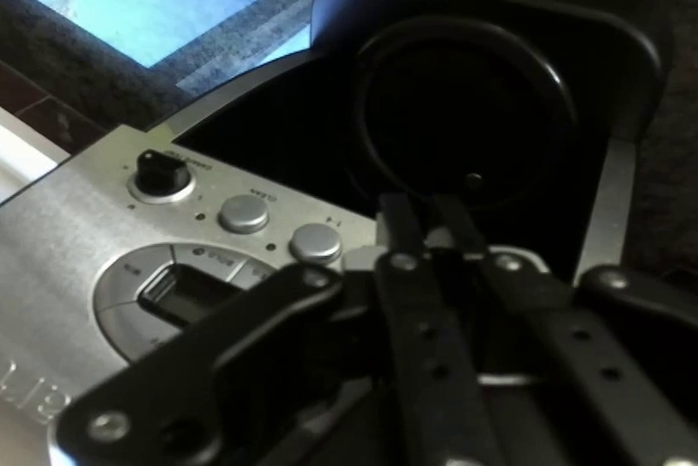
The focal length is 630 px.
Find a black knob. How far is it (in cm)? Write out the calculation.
Location: (162, 178)
Endpoints: (137, 168), (187, 185)
Span in the image = √((187 - 137)² + (185 - 168)²) = 53 px
Real span ≈ 1.7 cm
Depth = focal length · real span / span in the image = 630 · 1.7 / 53 = 20.2 cm
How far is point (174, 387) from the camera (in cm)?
9.2
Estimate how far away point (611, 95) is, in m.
0.315
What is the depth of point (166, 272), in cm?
16.9
